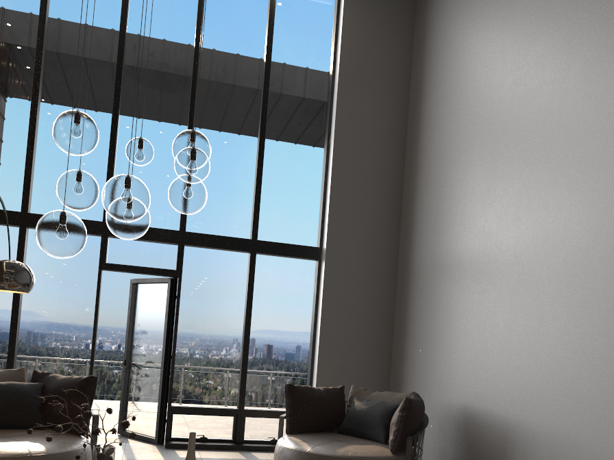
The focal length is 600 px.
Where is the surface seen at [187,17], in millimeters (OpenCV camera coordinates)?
(-1436, -2516, 7708)

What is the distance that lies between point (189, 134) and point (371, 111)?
469 centimetres

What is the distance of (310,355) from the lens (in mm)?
7298

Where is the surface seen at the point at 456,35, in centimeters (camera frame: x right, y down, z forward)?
(162, -208, 691)

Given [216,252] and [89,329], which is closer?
[89,329]

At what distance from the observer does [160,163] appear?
731cm

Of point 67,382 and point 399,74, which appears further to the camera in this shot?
point 399,74

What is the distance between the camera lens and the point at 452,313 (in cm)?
602

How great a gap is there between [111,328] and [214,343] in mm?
17594

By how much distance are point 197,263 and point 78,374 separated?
6.10 ft

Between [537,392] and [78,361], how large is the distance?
16.1ft

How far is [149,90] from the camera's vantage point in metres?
7.44

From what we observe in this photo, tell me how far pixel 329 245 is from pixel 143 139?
13.0 feet

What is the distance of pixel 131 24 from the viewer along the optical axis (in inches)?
296

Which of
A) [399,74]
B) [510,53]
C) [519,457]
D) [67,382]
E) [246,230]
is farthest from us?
[399,74]

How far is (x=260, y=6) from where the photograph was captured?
7978mm

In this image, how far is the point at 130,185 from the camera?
303 cm

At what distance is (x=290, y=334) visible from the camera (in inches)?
289

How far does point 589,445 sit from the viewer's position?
3886 millimetres

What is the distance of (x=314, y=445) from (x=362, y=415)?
77cm

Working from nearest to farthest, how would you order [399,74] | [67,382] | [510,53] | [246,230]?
[67,382] → [510,53] → [246,230] → [399,74]

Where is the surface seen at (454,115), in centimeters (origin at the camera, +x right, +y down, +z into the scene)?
(157, -120, 666)

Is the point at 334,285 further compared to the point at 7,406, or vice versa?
the point at 334,285
